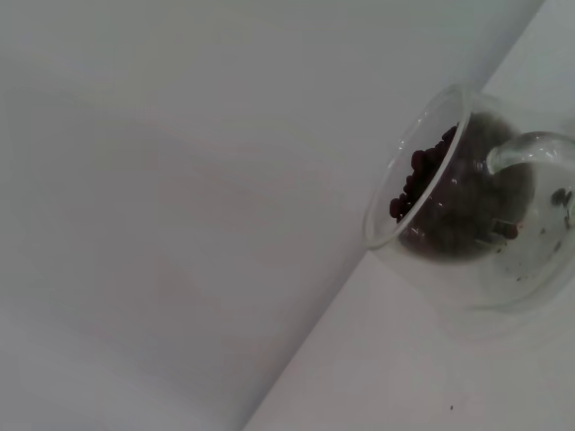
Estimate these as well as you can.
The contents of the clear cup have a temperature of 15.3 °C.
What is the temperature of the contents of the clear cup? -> 15.3 °C
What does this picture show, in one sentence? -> It shows a transparent cup with dark, bean-like pieces inside, set against plain pale surfaces.
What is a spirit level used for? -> It is used to check whether a surface is perfectly horizontal or vertical.
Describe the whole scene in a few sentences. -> A clear glass cup with a handle is seen at the right side of the view, holding a pile of small dark brown pieces that look like coffee beans. Around it are plain, pale grey and white surfaces, with a straight diagonal edge running between them. A few dark bits are also visible outside the main pile.
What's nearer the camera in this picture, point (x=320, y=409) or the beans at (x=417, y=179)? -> The beans at (x=417, y=179) is nearer the lens.
